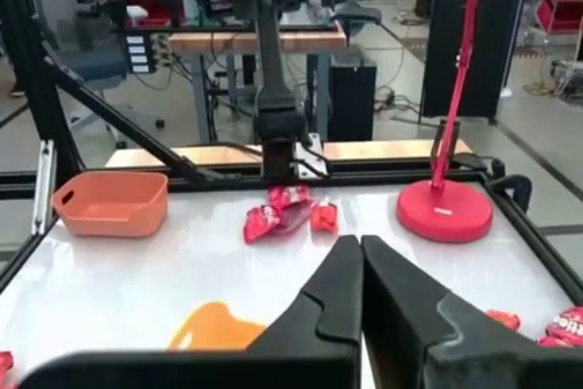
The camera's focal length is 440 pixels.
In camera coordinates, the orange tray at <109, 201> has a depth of 71 cm.
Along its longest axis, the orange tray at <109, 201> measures 17 cm.
